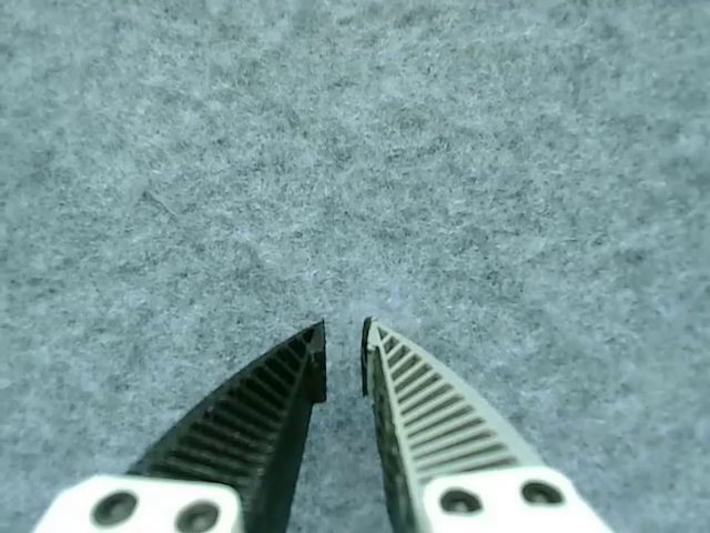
1. How far away does pixel column 594, row 384 sit from the point where this was shot in centimeters? Roughly is fine. Digits only.
13
2. In this picture, how far from the camera is pixel column 551, row 453 in centimeters? Roughly is fine. Digits only.
13
3. What's the distance from my viewpoint to pixel column 110, row 162 in centimeters? Roughly is fine. Digits only.
13
4. Measure pixel column 559, row 77 to pixel column 556, row 41, straight line. Give it in centimeters. Roughly is fine. Digits only.
1
5. Estimate the distance between the camera and pixel column 318, row 161. Give it in centimeters. Roughly is fine. Digits only.
13
